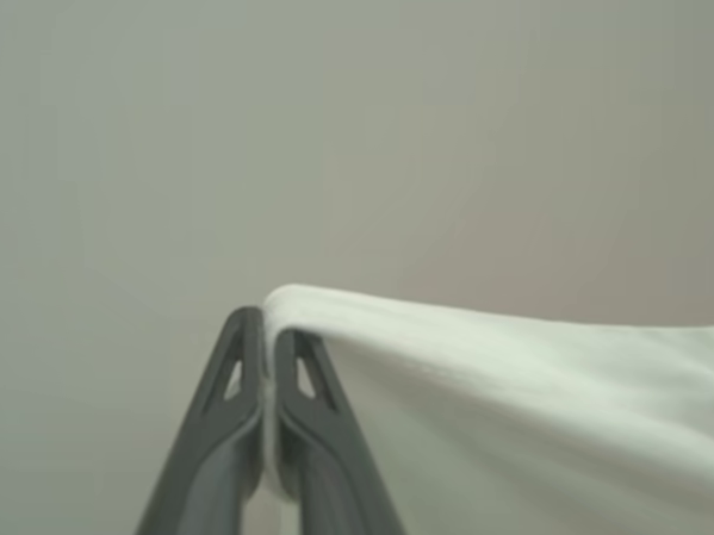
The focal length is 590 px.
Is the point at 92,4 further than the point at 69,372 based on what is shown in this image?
No

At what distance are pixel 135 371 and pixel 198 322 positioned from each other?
0.036 metres

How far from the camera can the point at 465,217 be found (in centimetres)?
23.8

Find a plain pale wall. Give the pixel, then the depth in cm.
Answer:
(318, 55), 21.3 cm

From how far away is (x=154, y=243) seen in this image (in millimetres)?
223

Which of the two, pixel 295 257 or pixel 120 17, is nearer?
pixel 120 17

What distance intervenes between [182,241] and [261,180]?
39 millimetres

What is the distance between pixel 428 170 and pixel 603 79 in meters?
0.069

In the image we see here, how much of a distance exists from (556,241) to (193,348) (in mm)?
151

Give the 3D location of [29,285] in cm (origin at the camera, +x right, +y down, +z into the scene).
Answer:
(-13.4, 0.7, 22.1)

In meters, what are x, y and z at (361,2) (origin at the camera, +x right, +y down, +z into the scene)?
(0.001, -0.093, 0.211)

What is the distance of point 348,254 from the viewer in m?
0.235

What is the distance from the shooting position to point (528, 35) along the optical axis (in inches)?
8.77

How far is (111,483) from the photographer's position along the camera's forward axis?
0.251m

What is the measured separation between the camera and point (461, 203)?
0.775 feet

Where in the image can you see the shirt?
[593,460]

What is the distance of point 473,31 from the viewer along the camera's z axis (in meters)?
0.220

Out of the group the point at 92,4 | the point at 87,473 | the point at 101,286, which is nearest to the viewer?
the point at 92,4

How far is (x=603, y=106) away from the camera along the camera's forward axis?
0.768 feet
